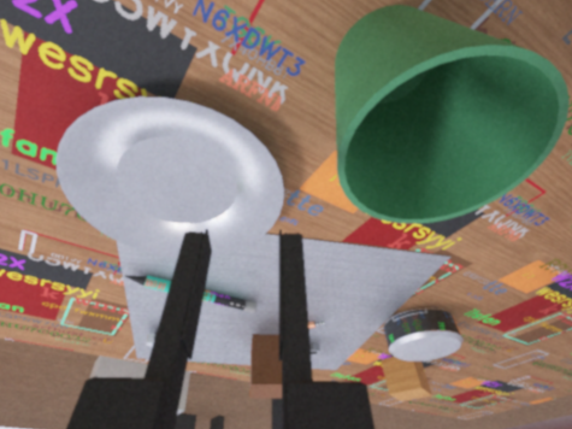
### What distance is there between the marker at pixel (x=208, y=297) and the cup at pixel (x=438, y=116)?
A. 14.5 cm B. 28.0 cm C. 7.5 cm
B

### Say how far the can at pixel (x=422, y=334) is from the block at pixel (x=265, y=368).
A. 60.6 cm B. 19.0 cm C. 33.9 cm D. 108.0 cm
B

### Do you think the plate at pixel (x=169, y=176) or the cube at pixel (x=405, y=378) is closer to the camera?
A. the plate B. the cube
A

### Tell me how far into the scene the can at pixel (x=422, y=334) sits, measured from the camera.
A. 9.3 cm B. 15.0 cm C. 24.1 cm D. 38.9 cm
D

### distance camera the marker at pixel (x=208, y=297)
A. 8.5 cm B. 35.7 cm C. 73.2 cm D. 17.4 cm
B

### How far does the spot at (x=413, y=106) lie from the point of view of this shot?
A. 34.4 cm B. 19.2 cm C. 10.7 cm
B

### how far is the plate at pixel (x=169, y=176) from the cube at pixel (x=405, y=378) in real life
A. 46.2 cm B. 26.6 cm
A

